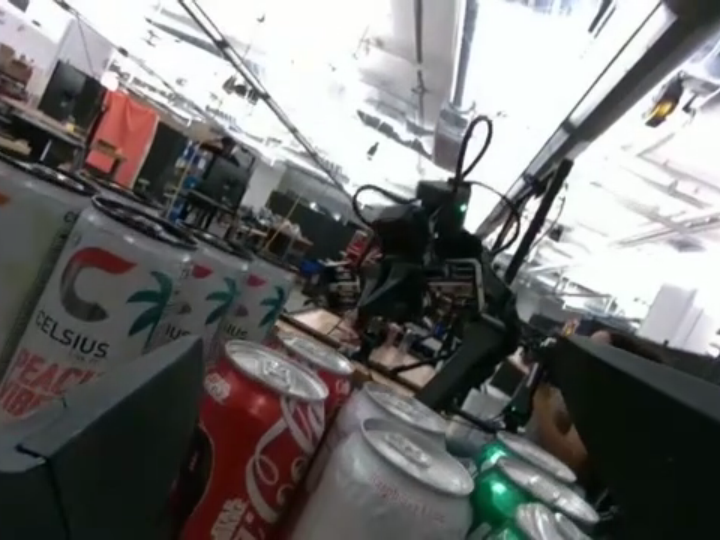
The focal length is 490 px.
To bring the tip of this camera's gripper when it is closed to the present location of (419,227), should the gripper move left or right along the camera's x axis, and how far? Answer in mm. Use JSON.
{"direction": "right", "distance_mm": 58}

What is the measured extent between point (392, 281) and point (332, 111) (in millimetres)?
5356

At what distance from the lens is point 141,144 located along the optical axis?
5.829 m

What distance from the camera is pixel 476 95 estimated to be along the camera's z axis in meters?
4.295

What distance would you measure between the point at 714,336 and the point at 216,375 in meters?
5.460

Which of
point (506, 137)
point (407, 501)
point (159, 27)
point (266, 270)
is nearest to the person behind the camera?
point (407, 501)

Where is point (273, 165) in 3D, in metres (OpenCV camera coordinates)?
(-1.045, -1.255, 5.839)

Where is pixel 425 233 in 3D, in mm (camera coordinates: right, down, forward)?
(71, -40, 535)

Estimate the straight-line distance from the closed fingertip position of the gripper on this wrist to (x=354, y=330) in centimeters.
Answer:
217.3

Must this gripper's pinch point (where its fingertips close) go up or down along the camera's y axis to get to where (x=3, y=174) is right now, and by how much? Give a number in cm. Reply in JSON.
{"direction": "up", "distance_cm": 6.3}

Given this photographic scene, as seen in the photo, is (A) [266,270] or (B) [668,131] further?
(B) [668,131]

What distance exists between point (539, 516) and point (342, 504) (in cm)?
8.9

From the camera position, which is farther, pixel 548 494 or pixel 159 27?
pixel 159 27

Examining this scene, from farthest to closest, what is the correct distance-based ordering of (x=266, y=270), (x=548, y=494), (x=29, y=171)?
(x=266, y=270) → (x=548, y=494) → (x=29, y=171)

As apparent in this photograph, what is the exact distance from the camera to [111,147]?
5.685 meters

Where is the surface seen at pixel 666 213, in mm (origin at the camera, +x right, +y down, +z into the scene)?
(2821, -516, 4559)

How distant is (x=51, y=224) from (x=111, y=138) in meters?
6.468

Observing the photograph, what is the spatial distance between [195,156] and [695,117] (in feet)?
16.322

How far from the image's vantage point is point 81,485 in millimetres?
62

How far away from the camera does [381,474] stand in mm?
191

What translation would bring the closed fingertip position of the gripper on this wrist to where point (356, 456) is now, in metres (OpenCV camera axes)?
(-0.007, 0.057, 0.090)

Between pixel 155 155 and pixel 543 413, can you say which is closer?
pixel 543 413

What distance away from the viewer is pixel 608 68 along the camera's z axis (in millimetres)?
2129

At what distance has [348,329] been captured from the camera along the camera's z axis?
226.4cm

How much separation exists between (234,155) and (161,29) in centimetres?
155.5

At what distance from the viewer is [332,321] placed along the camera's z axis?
234.4 cm

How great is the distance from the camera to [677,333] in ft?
15.464
